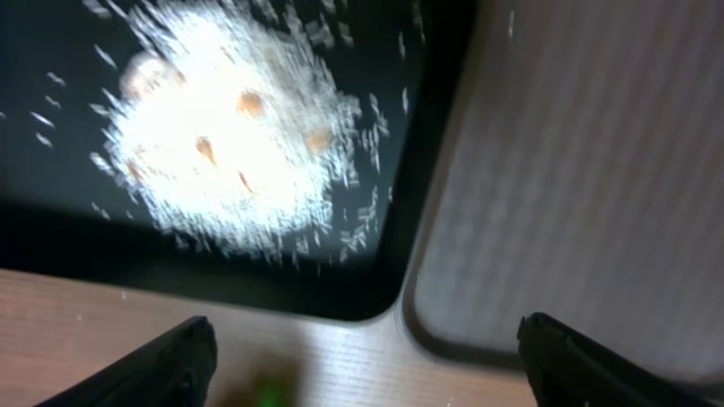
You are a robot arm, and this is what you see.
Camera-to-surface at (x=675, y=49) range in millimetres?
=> about 217 mm
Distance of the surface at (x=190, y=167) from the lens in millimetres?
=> about 205 mm
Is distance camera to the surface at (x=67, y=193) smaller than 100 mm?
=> no
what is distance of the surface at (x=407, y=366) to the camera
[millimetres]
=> about 254 mm
